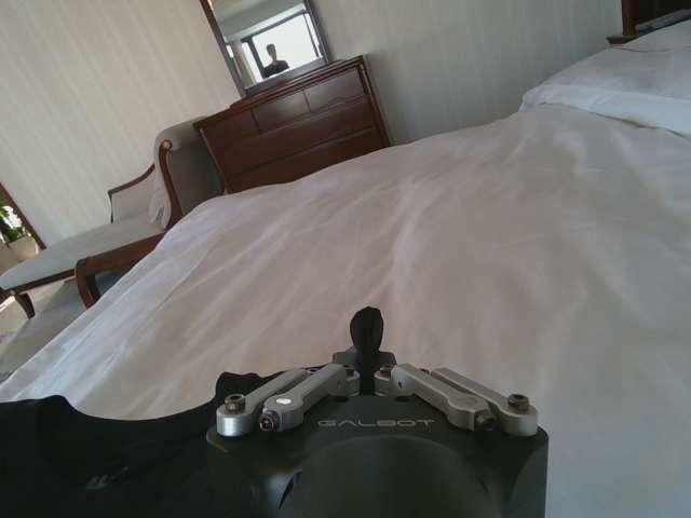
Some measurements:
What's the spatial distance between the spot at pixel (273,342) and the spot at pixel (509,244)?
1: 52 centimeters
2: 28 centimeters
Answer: 2: 28 centimeters
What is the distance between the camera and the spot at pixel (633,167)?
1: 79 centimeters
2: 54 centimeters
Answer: 2: 54 centimeters
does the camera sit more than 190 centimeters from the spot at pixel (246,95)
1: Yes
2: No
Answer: 1: Yes
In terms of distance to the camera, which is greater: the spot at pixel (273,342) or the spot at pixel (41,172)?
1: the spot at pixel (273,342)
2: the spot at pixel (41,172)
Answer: 2: the spot at pixel (41,172)
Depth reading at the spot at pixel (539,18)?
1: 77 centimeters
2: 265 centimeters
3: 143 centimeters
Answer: 2: 265 centimeters
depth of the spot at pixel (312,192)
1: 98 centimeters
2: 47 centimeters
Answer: 1: 98 centimeters
